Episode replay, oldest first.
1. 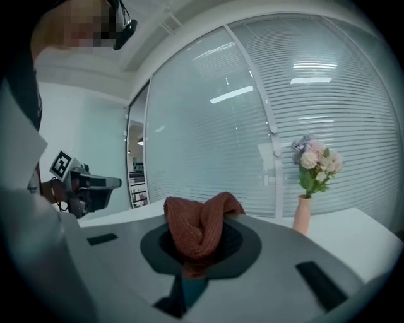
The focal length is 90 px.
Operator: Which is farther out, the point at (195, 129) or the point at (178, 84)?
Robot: point at (178, 84)
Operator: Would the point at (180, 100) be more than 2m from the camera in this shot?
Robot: no
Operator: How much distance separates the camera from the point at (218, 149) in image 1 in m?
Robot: 0.511
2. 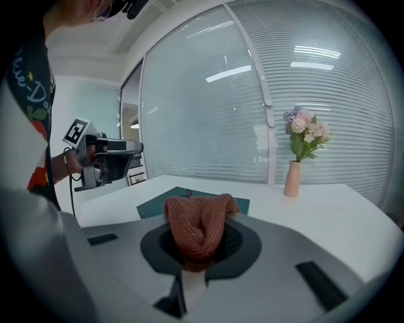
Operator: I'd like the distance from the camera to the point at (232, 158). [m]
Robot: 0.505
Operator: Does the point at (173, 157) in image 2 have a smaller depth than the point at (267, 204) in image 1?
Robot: no
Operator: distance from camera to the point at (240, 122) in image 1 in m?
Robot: 0.441
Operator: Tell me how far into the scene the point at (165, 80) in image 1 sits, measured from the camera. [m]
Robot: 0.827
